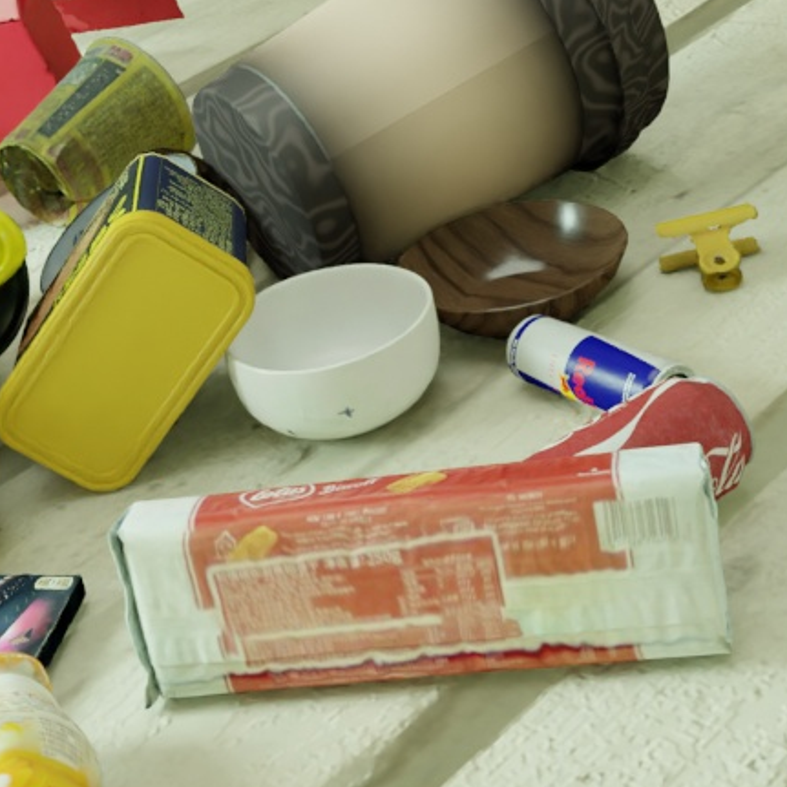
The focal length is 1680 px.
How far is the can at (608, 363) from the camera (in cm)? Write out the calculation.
Endpoints: (507, 339), (689, 374)
Physical size: about 8.5 cm
Apparent size = sqrt((689 - 507)^2 + (374 - 339)^2) = 185 px
Depth = focal length * physical size / apparent size = 1680 * 8.5 / 185 = 77.2 cm
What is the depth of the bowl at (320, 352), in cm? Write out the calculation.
Endpoints: (227, 352), (440, 352)
Physical size: about 10.2 cm
Apparent size = 440 - 227 = 213 px
Depth = focal length * physical size / apparent size = 1680 * 10.2 / 213 = 80.5 cm
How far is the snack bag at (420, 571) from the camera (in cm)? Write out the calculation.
Endpoints: (126, 614), (721, 551)
Physical size: about 22.3 cm
Apparent size = sqrt((721 - 126)^2 + (614 - 551)^2) = 598 px
Depth = focal length * physical size / apparent size = 1680 * 22.3 / 598 = 62.6 cm
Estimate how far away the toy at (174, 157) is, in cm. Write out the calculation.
Endpoints: (74, 203), (199, 162)
Physical size: about 8.1 cm
Apparent size = sqrt((199 - 74)^2 + (203 - 162)^2) = 132 px
Depth = focal length * physical size / apparent size = 1680 * 8.1 / 132 = 103.1 cm
